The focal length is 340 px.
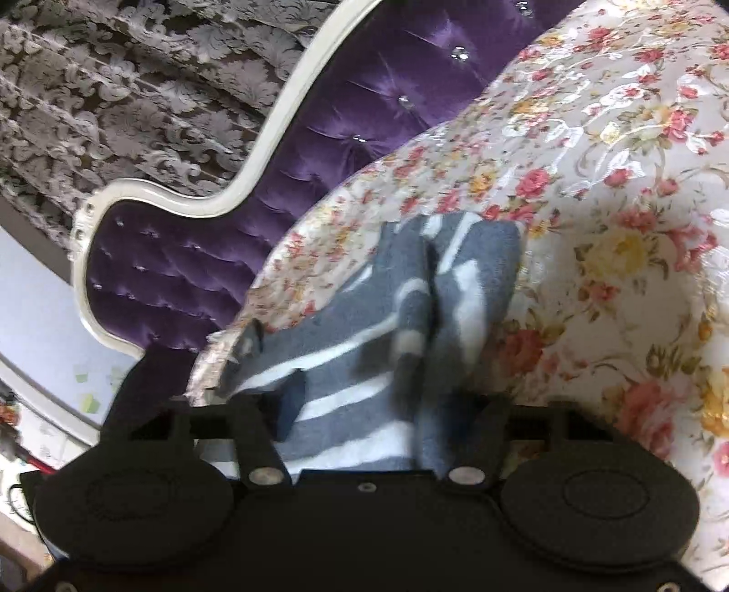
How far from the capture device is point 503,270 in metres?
0.15

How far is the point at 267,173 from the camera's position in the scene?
1.740 ft

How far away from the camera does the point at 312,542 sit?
0.137ft

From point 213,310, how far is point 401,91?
25.53 inches

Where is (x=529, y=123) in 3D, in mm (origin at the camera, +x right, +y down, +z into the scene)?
(120, -130, 208)

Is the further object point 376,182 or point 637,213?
point 376,182

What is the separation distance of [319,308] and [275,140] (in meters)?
0.33

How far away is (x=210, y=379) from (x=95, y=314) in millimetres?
499

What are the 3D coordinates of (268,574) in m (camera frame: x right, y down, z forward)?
(-0.014, 0.039, 0.035)

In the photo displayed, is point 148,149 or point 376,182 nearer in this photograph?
point 376,182

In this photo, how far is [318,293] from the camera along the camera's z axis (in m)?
0.35

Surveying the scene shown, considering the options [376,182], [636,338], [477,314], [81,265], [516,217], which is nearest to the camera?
[636,338]

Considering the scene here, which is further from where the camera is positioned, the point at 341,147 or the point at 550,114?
the point at 341,147

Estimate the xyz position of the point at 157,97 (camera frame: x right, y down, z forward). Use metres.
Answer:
(-0.367, -0.352, 0.430)

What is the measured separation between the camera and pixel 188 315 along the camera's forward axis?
773mm

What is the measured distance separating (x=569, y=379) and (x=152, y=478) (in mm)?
127

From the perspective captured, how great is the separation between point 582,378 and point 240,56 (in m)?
0.57

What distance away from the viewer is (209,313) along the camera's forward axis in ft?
2.54

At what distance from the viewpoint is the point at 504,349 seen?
13.7 centimetres

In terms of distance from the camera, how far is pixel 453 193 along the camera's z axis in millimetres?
245

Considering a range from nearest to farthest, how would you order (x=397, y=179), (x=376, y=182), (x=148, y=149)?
(x=397, y=179) → (x=376, y=182) → (x=148, y=149)

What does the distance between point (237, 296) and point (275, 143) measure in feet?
1.24

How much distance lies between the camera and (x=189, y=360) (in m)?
0.79
